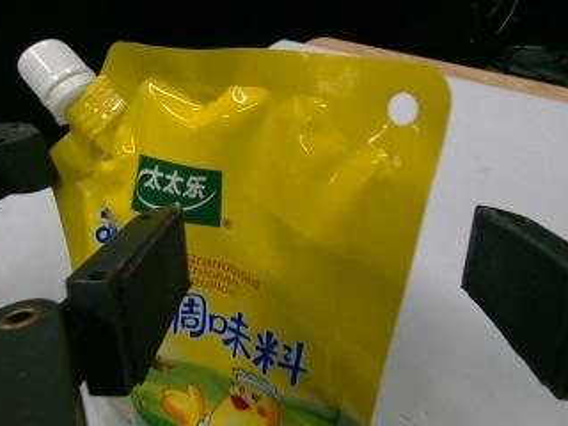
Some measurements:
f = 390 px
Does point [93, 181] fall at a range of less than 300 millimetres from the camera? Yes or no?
Yes
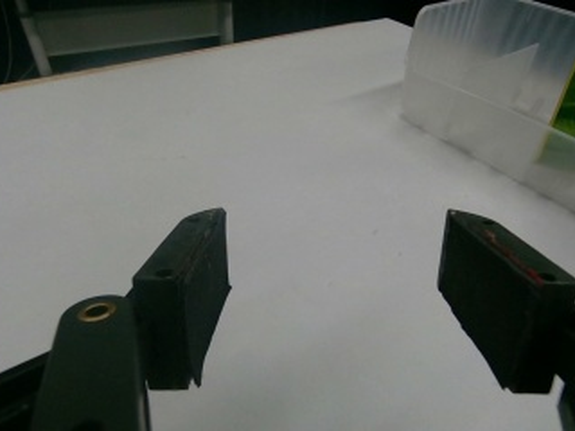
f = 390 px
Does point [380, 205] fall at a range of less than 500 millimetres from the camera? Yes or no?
Yes
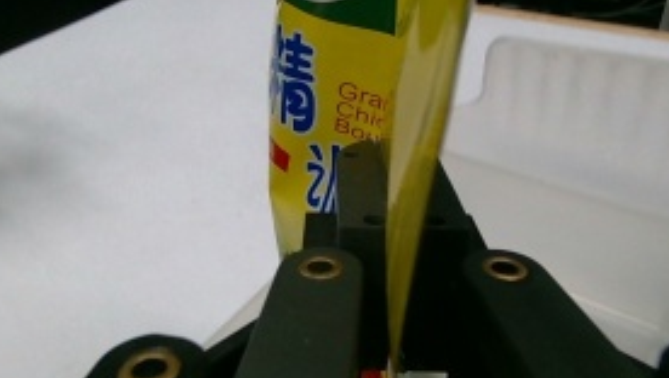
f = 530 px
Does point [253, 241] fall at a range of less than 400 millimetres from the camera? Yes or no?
Yes
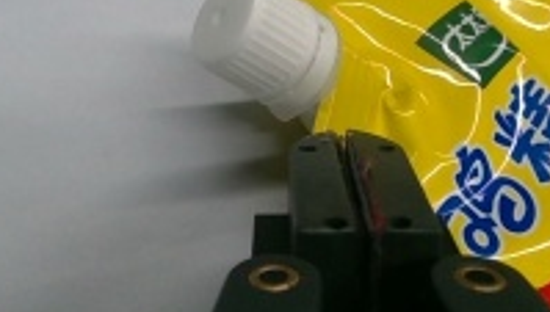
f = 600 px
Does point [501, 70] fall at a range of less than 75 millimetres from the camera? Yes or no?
No
